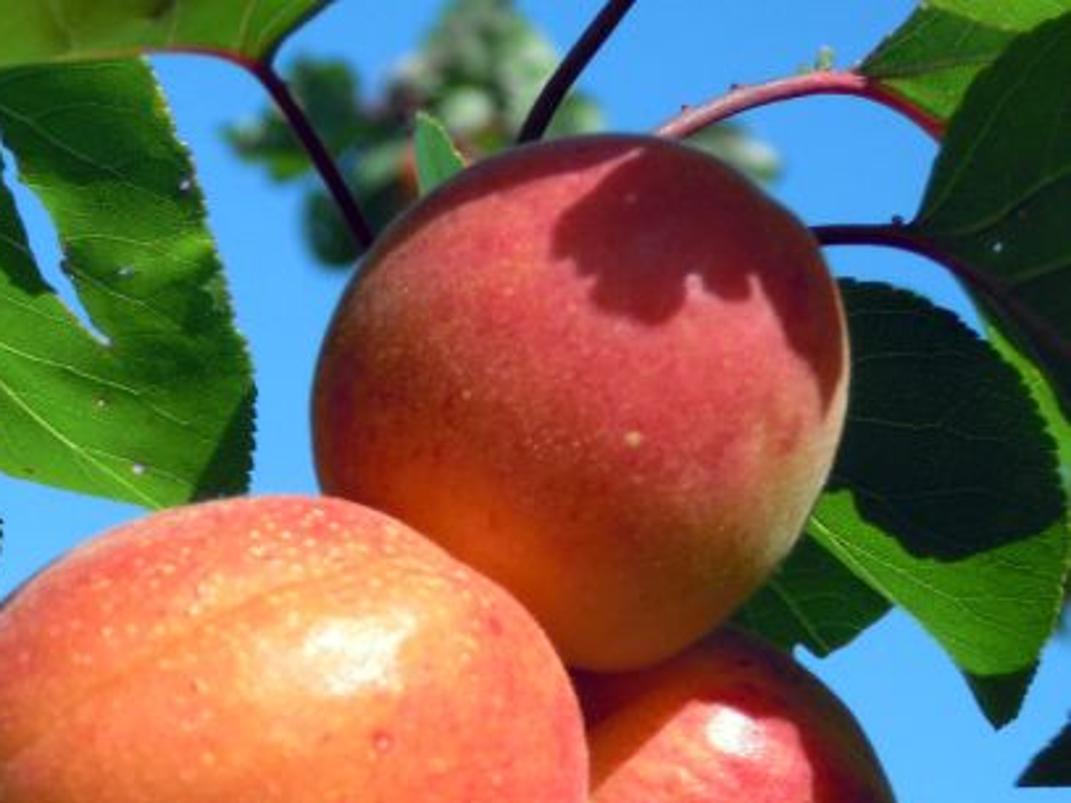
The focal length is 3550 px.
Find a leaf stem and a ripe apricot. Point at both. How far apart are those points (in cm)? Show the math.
Leaf stem: pixel (796, 90), depth: about 32.5 cm
Ripe apricot: pixel (240, 799), depth: about 24.9 cm
Difference across the image: about 7.8 cm
Depth difference = 32.5 - 24.9 = 7.6 cm
Distance = sqrt(difference across the image^2 + depth difference^2) = sqrt(7.8^2 + 7.6^2) = 10.9 cm
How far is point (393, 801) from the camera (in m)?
0.252
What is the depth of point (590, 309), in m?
0.274
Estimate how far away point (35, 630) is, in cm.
25.9
